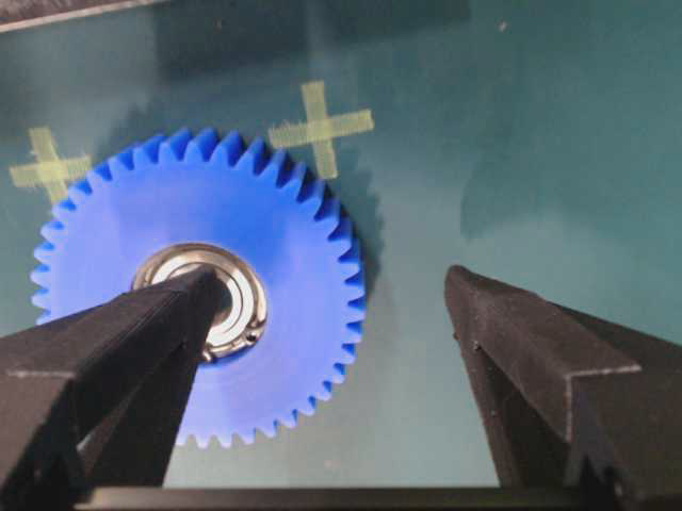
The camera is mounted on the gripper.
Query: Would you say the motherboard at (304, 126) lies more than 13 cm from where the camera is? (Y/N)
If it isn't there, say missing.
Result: missing
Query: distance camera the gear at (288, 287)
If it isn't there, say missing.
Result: 17.5 cm
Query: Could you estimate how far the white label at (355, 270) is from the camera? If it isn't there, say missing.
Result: missing
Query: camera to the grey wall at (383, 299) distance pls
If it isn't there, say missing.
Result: missing
